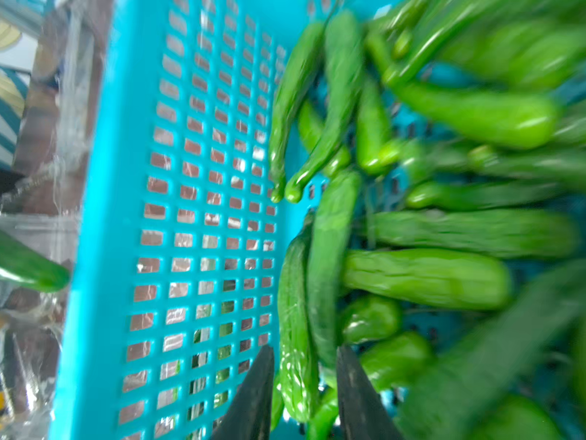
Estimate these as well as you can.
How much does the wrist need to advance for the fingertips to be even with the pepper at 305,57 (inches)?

about 4.3 in

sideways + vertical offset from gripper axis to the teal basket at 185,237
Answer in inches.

left by 2.4 in; up by 0.9 in

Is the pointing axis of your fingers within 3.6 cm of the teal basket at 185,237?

no

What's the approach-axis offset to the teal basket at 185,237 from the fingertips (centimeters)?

about 4.4 cm

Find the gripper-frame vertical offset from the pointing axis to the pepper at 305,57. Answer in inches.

up by 4.0 in

